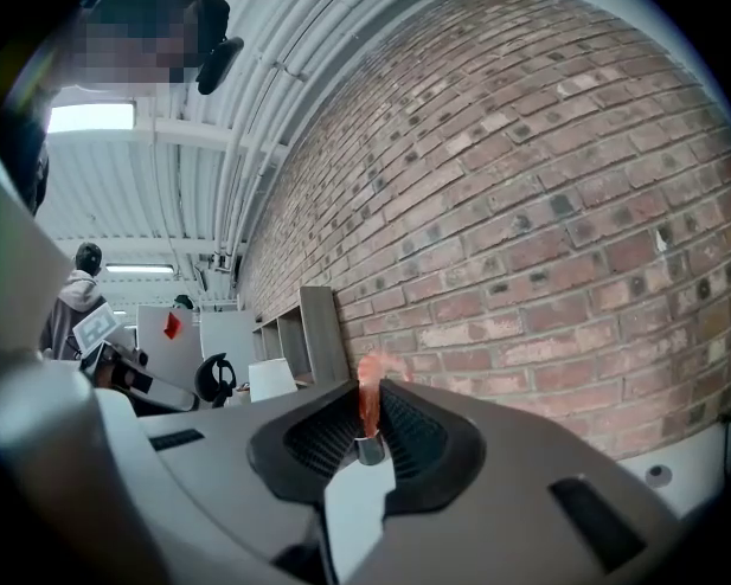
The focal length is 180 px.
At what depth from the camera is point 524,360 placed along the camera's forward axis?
256 millimetres

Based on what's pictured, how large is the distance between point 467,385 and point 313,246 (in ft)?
2.585

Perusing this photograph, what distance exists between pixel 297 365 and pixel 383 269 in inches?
22.52

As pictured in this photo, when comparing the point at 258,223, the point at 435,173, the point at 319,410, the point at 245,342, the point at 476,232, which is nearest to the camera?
the point at 319,410

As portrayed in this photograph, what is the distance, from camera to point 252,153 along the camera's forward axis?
3.350ft

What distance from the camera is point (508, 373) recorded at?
275 mm

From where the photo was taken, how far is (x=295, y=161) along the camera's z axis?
40.81 inches

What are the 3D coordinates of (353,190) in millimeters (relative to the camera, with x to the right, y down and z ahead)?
(-43, -370, 592)

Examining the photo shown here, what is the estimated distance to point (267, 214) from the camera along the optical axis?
149.9 centimetres

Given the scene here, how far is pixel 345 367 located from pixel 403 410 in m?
0.580

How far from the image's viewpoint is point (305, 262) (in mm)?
873

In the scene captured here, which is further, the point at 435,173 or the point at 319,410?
the point at 435,173

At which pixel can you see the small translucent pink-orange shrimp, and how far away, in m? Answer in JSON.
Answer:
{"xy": [370, 391], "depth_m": 0.102}

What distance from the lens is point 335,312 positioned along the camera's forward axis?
0.656 m

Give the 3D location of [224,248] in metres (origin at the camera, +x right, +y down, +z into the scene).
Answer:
(-2.087, -0.659, 2.212)

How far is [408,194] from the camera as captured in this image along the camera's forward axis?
435 mm

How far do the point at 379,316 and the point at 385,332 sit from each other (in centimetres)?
4.8

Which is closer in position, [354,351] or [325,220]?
[354,351]
